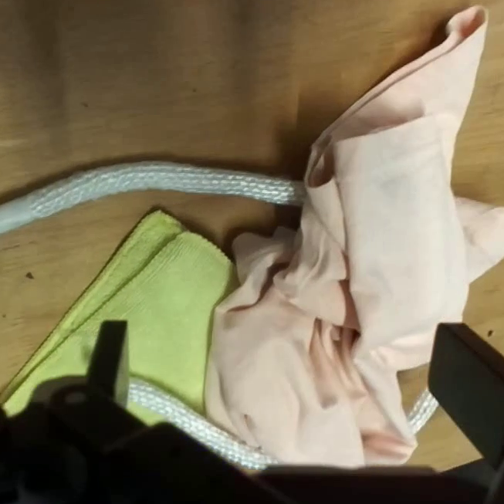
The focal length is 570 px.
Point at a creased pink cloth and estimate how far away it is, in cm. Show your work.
Location: (356, 282)
Endpoints: (271, 453), (486, 21)
Apparent size = √((486 - 271)² + (453 - 21)²) = 483 px
Physical size ≈ 25.8 cm
Distance from the camera = focal length · physical size / apparent size = 570 · 25.8 / 483 = 30.4 cm
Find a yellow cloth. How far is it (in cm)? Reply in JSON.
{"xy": [160, 285], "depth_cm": 30.5}
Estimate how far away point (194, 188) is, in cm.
29.7
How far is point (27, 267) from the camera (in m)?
0.30
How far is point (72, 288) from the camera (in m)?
0.31
